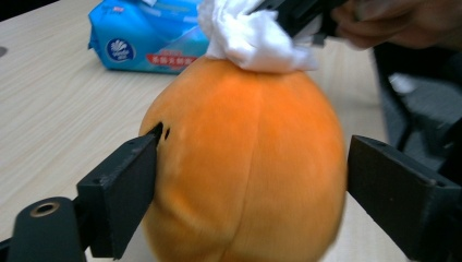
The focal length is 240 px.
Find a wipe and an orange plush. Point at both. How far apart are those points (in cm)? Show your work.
Wipe: pixel (248, 39), depth ~ 9.5 cm
Orange plush: pixel (247, 205), depth ~ 7.5 cm
Gap in the image plane ~ 6.0 cm
Depth gap = 9.5 - 7.5 = 2.0 cm
Distance = sqrt(gap in the image plane**2 + depth gap**2) = sqrt(6.0**2 + 2.0**2) = 6.3 cm
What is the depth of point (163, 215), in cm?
8.1
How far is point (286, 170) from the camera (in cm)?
8.7
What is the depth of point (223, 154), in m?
0.086
